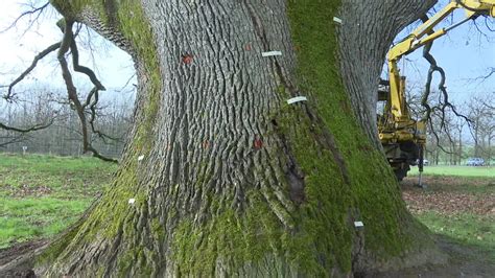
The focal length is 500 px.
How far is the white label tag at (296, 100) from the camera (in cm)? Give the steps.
Endpoints: (286, 102), (306, 97)
True size ≈ 16.0 cm
Size in pixels = √((306 − 286)² + (102 − 97)²) = 21 px
Depth = focal length × true size / size in pixels = 500 × 16.0 / 21 = 381.0 cm
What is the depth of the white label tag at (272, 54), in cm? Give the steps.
Endpoints: (261, 54), (281, 52)
True size ≈ 16.2 cm
Size in pixels = √((281 − 261)² + (54 − 52)²) = 20 px
Depth = focal length × true size / size in pixels = 500 × 16.2 / 20 = 405.0 cm
